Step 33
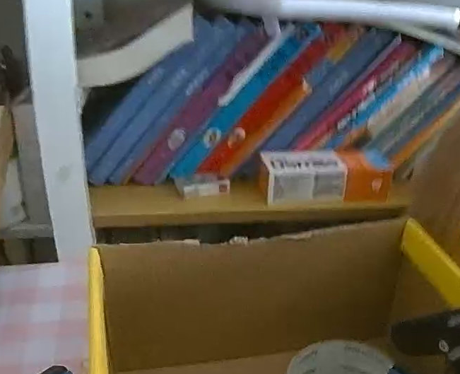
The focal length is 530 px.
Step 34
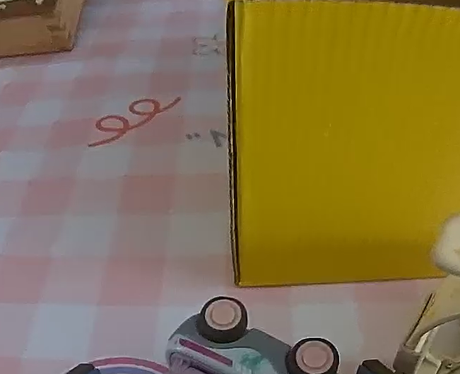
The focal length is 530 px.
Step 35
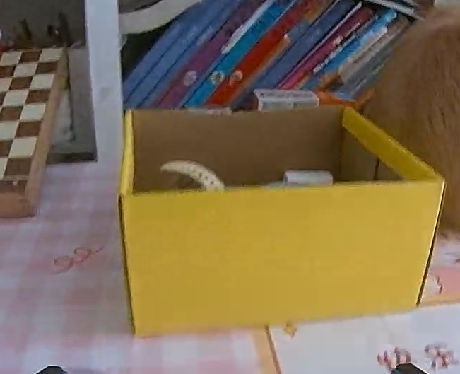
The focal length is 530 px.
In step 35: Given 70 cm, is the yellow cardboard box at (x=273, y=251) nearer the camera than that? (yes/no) yes
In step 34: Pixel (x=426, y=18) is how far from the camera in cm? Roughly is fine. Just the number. 13
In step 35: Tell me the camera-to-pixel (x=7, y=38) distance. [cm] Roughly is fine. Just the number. 86
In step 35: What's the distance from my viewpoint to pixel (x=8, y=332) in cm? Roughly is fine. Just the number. 38
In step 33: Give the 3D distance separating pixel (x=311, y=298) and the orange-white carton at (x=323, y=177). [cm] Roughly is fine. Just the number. 20
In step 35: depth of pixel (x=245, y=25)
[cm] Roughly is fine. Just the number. 74
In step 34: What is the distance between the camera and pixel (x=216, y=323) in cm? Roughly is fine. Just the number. 14
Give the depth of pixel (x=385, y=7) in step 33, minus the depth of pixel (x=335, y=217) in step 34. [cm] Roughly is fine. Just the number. 26
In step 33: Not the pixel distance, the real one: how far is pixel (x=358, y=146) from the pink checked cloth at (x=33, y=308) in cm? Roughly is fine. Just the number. 40
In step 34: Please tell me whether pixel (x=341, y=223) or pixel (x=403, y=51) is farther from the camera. pixel (x=341, y=223)
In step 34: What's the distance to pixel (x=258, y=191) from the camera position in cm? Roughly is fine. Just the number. 17
